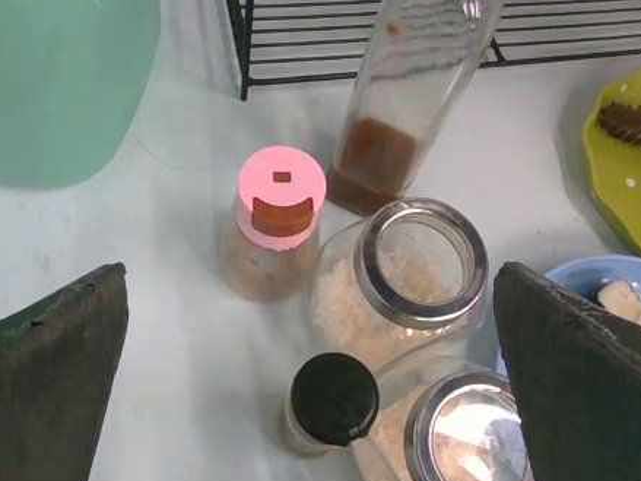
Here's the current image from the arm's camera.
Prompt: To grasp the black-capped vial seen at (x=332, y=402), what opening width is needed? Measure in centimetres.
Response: 4.4 centimetres

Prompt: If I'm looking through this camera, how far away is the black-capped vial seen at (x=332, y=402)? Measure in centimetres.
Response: Looks like 28.3 centimetres.

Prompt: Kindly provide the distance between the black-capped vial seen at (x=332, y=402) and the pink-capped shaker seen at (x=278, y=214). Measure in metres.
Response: Roughly 0.096 metres in a straight line.

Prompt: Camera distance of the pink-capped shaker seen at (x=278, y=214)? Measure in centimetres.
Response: Roughly 32.1 centimetres.

